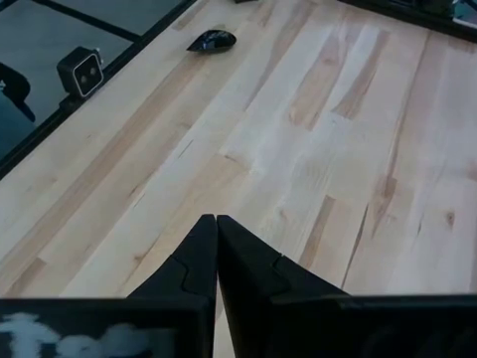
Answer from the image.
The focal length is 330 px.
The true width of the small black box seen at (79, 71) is 2 inches.
